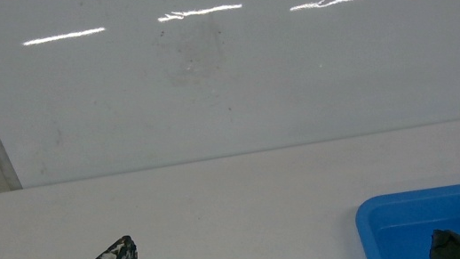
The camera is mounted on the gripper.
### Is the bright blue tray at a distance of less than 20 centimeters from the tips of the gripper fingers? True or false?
False

